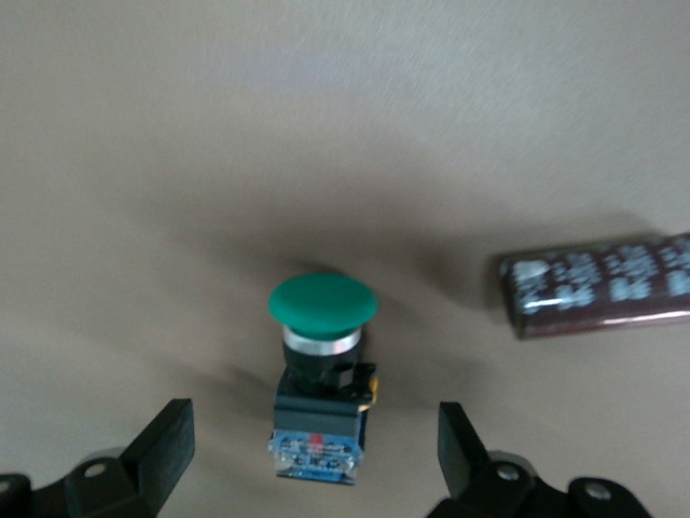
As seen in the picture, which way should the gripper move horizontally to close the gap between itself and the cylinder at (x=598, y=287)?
Right

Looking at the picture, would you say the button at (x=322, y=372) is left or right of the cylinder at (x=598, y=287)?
Left

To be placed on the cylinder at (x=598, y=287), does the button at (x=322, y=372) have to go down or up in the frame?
Up

